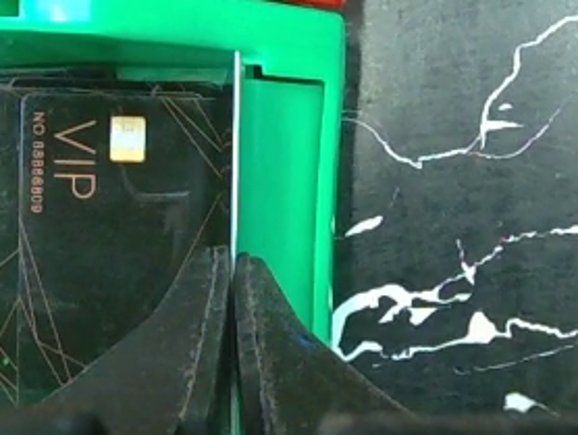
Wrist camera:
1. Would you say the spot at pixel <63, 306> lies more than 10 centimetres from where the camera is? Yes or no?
yes
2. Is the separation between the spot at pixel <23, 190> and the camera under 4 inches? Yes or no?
no
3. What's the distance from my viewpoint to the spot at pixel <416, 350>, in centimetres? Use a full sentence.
The z-distance from the camera to the spot at pixel <416, 350> is 21.5 centimetres.
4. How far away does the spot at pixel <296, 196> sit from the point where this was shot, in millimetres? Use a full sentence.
The depth of the spot at pixel <296, 196> is 174 millimetres.
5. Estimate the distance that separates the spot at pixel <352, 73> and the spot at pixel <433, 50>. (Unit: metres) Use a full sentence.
Taking depth into account, the spot at pixel <352, 73> and the spot at pixel <433, 50> are 0.021 metres apart.
